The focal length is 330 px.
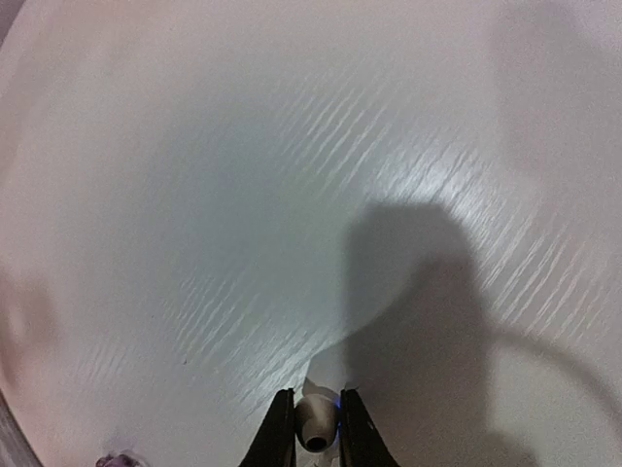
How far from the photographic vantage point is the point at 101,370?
0.458 ft

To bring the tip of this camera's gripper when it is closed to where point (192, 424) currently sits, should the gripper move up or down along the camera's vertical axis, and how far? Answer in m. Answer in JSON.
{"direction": "down", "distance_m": 0.028}

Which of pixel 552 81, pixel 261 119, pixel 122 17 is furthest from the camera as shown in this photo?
pixel 122 17

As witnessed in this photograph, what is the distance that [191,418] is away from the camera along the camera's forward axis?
118mm

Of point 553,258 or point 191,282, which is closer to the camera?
point 553,258

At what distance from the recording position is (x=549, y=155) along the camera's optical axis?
7.8 centimetres

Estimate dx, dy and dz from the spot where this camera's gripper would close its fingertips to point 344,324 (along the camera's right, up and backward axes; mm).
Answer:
(8, 25, -4)

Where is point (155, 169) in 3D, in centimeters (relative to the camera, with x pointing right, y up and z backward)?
(-6.5, 2.6, -12.6)

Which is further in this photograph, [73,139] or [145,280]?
[73,139]

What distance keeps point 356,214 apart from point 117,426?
0.17m

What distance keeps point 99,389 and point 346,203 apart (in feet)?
0.54

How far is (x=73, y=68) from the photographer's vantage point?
0.16 m

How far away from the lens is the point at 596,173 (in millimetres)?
72

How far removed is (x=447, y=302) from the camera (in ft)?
0.29

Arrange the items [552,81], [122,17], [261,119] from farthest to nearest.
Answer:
[122,17] → [261,119] → [552,81]

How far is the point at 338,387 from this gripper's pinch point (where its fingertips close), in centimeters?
0.9

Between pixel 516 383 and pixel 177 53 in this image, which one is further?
pixel 177 53

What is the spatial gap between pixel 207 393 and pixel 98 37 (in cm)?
21.0

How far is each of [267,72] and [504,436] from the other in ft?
0.48

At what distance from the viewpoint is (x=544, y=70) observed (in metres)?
0.08

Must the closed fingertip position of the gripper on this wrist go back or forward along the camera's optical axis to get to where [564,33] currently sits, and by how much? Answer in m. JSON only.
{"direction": "back", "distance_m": 0.020}

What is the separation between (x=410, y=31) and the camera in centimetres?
9.2

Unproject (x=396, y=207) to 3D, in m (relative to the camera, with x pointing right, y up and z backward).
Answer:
(0.024, 0.007, -0.093)

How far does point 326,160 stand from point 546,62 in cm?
8.0

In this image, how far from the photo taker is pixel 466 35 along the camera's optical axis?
85mm

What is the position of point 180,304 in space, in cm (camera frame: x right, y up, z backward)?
(-5.1, -2.8, -11.9)

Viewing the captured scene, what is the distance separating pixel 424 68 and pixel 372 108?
2.1 cm
